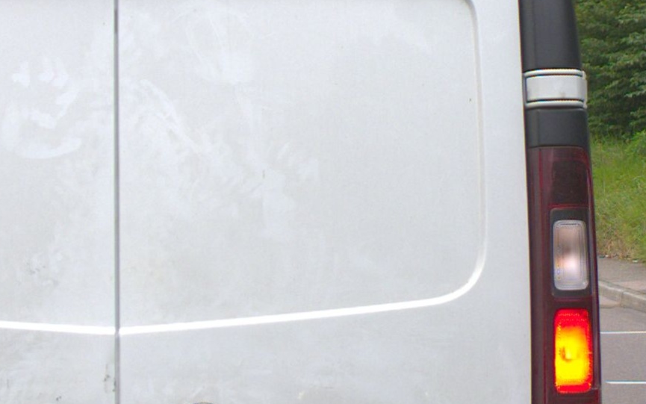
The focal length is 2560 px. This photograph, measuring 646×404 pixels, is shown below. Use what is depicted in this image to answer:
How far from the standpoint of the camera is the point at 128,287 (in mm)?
4612

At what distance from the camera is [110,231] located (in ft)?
15.2

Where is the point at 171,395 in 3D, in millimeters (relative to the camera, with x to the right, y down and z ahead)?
(-274, 348, 4615)

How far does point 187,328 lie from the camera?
15.2 ft

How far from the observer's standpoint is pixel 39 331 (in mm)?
4572

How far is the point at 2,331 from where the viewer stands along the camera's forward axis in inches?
181

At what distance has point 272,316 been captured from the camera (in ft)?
15.1

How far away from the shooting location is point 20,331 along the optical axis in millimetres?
4572

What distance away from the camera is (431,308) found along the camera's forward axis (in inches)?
184

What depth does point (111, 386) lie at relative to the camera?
4.61m

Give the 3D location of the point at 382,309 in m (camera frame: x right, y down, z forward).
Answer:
(0.11, 0.19, 4.68)
